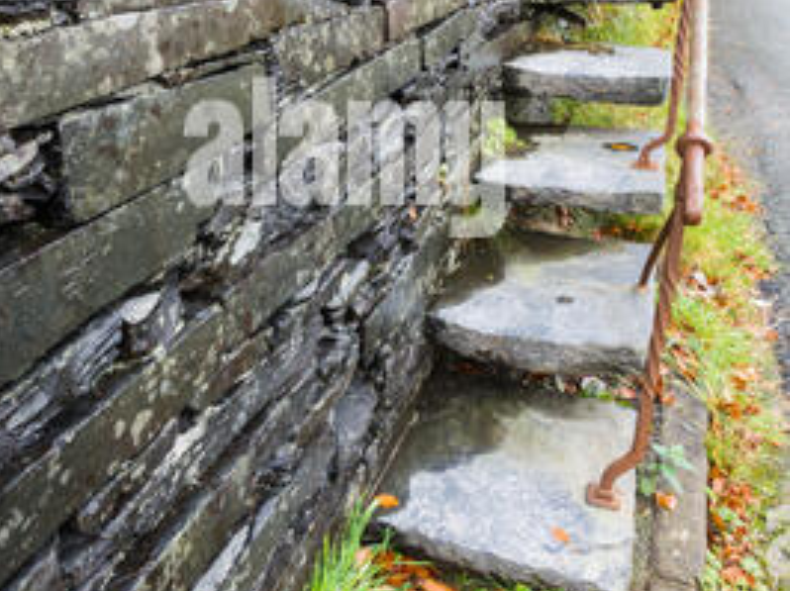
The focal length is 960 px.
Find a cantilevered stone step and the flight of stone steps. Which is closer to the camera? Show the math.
Cantilevered stone step: at (515, 488), depth ~ 215.5 cm
Flight of stone steps: at (553, 283), depth ~ 256.4 cm
Compare the depths: 215.5 < 256.4
Answer: cantilevered stone step
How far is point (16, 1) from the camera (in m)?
1.092
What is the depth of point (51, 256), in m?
1.156
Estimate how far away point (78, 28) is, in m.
1.160
